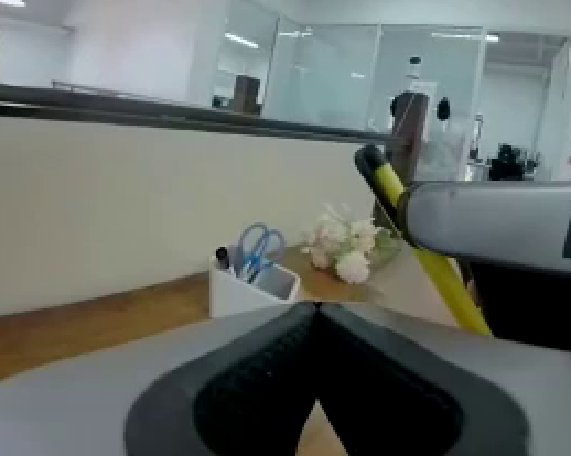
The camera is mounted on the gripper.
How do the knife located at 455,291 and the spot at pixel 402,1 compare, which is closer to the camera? the knife located at 455,291
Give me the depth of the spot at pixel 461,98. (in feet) 9.9 ft
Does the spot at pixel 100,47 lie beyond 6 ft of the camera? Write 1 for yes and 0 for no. 1
